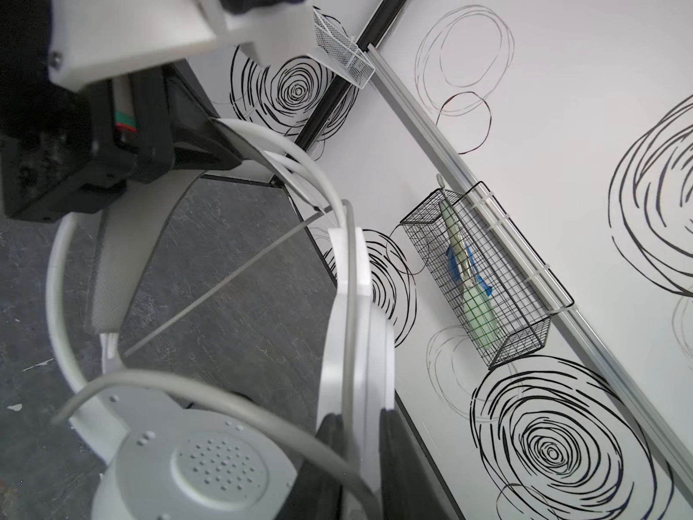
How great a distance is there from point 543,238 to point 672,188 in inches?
7.00

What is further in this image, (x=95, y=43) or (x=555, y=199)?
(x=555, y=199)

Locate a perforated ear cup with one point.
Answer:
(210, 464)

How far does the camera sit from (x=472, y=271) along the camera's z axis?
1.534 ft

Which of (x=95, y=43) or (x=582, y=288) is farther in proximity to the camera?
(x=582, y=288)

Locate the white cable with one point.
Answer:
[205,395]

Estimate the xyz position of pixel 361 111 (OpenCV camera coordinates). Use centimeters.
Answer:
(4.0, -36.9, 76.6)

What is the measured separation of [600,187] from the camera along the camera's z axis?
0.46 metres

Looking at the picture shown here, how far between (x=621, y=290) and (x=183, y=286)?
74.5 cm

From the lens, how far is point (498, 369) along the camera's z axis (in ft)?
1.96

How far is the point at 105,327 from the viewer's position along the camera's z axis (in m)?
0.18

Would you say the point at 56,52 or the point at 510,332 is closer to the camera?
the point at 56,52

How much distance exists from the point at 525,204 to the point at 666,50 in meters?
0.27

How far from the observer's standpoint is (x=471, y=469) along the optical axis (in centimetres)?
64.3

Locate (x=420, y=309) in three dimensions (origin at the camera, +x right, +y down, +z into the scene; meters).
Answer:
(0.181, 0.112, 0.701)

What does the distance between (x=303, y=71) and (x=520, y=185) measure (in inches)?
21.21

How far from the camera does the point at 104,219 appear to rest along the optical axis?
162 millimetres

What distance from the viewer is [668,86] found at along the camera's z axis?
40.6 centimetres

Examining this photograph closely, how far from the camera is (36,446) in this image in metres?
0.33
